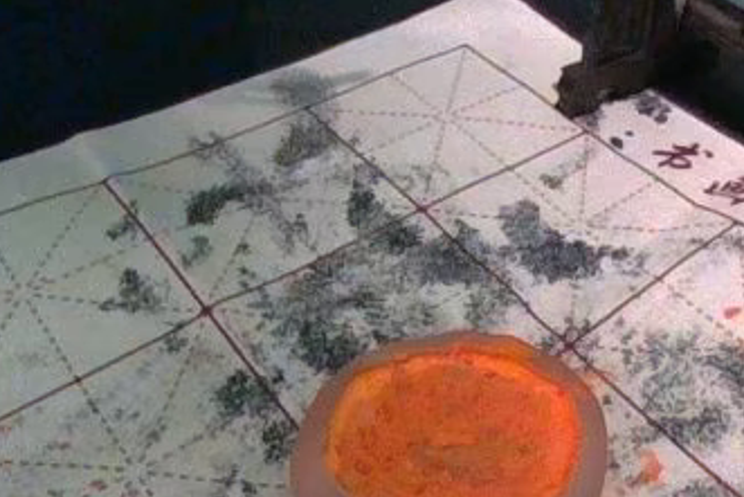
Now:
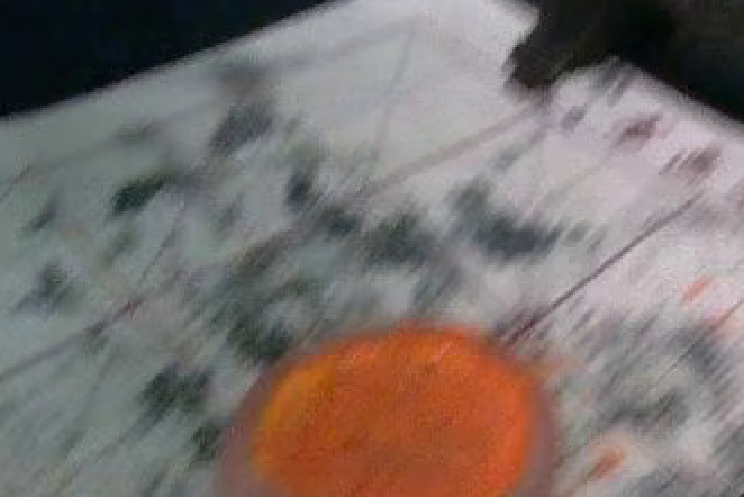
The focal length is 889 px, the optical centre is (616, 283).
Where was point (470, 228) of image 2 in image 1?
[520, 246]
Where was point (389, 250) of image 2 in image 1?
[445, 265]
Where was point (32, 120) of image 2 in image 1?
[111, 131]
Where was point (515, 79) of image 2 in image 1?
[563, 103]
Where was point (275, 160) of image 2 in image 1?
[337, 175]
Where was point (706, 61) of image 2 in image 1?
out of view
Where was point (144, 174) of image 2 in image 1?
[215, 186]
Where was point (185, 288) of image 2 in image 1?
[255, 295]
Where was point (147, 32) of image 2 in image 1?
[215, 49]
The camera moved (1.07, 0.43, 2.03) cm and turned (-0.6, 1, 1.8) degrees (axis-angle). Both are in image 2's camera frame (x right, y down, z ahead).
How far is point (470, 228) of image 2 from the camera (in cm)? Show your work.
Same point in image 1: (520, 246)
Lens distortion: small
Corrected for the turn = (520, 246) rotated by (0.6, -1, -1.8) degrees = (503, 240)
Parallax in x = 503 - 470 = 33 px
Pixels from centre = 503 - 616 = -113 px
Depth = (focal length · move right - pixels from centre · move ahead) / parallax = (889 · 1.07 - (-113) · 2.03) / 33 = (951.23 - (-229.39)) / 33 = 1180.62 / 33 = 35.8 cm
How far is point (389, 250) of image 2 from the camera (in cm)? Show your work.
Same point in image 1: (445, 265)
Lens distortion: small
Corrected for the turn = (445, 265) rotated by (0.6, -1, -1.8) degrees = (428, 261)
Parallax in x = 428 - 389 = 39 px
Pixels from centre = 428 - 616 = -188 px
Depth = (focal length · move right - pixels from centre · move ahead) / parallax = (889 · 1.07 - (-188) · 2.03) / 39 = (951.23 - (-381.64)) / 39 = 1332.87 / 39 = 34.2 cm
